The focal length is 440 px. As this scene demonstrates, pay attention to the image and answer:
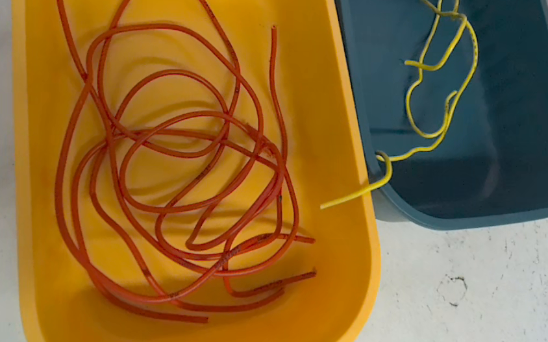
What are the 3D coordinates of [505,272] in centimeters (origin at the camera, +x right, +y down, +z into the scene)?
(17.3, 7.0, 33.0)

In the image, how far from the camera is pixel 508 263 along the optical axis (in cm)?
33.2

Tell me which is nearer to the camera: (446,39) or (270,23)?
(270,23)

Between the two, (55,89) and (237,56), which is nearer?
(55,89)

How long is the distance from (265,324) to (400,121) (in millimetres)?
169

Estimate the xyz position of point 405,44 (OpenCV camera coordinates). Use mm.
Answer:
(104, -94, 341)

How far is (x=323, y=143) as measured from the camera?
265mm

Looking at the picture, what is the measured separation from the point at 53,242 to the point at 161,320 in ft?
0.228

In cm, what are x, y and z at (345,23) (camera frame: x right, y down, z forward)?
(4.1, -8.1, 25.2)

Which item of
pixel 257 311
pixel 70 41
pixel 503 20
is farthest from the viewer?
pixel 503 20

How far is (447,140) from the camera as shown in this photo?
334 millimetres

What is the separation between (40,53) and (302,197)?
167mm

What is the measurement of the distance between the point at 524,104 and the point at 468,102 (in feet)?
0.129

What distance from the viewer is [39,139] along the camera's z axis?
0.677 feet

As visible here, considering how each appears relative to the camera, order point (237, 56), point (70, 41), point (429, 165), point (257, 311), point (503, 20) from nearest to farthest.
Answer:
point (70, 41) → point (257, 311) → point (237, 56) → point (429, 165) → point (503, 20)

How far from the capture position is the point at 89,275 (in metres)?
0.238

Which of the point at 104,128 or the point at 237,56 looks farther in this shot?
the point at 237,56

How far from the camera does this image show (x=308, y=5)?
267mm

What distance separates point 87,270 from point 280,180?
11.5cm

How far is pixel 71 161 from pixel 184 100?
0.242 ft

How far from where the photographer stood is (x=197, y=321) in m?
0.239

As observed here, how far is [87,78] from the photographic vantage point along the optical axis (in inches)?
9.37

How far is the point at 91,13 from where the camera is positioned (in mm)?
267
